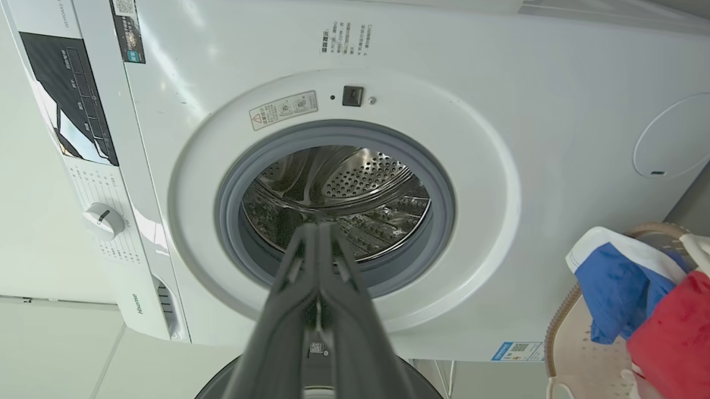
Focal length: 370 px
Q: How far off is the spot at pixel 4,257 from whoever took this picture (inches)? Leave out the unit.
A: 53.5
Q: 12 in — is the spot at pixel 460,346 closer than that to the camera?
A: No.
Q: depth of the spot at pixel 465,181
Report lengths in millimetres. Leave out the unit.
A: 508
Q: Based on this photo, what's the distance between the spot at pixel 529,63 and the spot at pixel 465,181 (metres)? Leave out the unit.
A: 0.158
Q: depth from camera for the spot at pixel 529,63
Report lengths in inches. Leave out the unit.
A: 15.9
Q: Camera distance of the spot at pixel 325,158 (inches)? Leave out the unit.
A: 34.0
